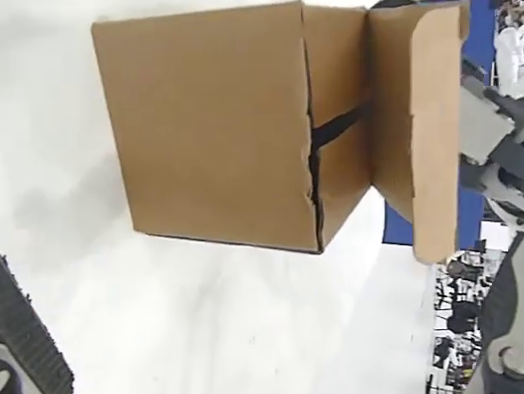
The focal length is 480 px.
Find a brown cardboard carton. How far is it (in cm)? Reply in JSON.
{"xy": [254, 127], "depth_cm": 15.8}
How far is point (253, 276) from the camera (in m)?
0.303
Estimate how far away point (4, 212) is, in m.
0.141
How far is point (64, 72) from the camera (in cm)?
15.7
